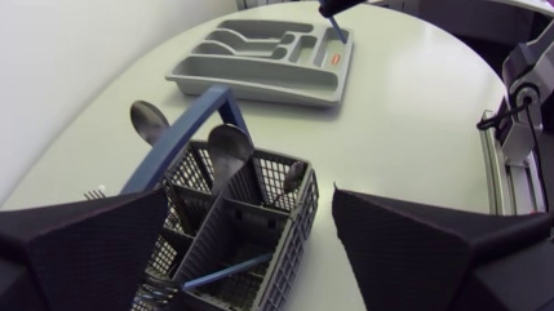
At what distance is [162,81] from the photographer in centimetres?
65.8

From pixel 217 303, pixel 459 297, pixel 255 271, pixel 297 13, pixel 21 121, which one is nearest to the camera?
pixel 459 297

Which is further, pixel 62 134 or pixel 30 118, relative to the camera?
pixel 62 134

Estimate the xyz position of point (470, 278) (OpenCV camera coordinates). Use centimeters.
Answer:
(3.6, 2.4, 4.3)

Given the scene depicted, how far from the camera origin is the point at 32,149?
1.710 ft

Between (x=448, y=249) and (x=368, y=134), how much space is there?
0.43 metres

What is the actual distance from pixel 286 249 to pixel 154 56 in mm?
739

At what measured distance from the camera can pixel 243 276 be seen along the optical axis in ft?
1.07

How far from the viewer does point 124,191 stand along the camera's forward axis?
164mm

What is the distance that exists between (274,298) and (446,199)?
274 mm

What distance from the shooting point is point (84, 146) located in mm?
537

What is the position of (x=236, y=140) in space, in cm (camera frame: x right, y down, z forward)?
(-3.4, -1.3, 24.5)

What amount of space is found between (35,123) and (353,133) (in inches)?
27.36

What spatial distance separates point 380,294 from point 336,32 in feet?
2.25

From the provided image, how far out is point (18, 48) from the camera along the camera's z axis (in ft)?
1.40

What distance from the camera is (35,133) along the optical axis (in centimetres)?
52.3

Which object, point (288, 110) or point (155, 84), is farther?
point (155, 84)

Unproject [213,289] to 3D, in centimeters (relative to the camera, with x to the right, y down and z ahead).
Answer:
(-7.1, 16.2, 31.8)

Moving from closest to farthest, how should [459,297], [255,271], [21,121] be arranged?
[459,297]
[255,271]
[21,121]

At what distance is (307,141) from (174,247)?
26.8 cm

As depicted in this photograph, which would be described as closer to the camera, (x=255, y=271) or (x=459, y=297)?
(x=459, y=297)

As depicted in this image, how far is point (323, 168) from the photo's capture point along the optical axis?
43.3 cm

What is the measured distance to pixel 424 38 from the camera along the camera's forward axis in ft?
2.12
